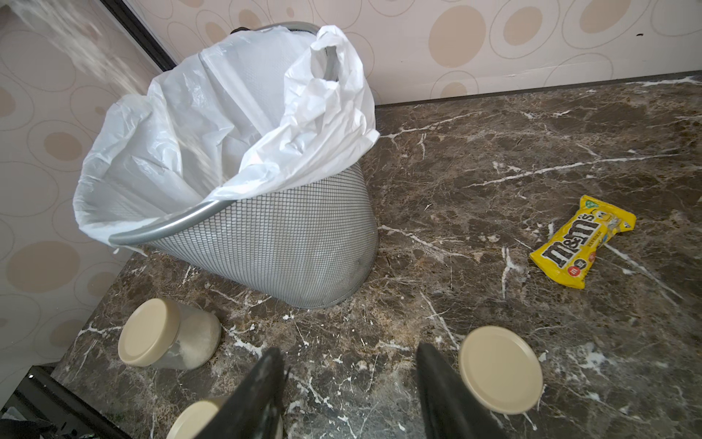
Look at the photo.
> Is the beige lid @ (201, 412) closer to the right or left edge of the photo?
left
> If the camera rolled a half turn around its lens axis, which side of the image would the beige lid be on, right or left?
right
> A scan reads the image's pixels row by row starting from the bottom. Which does it reach first, the jar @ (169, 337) or the beige lid?
the beige lid
> If grasping right here misses the jar, should the retry be further to the left or right in the camera view?
left
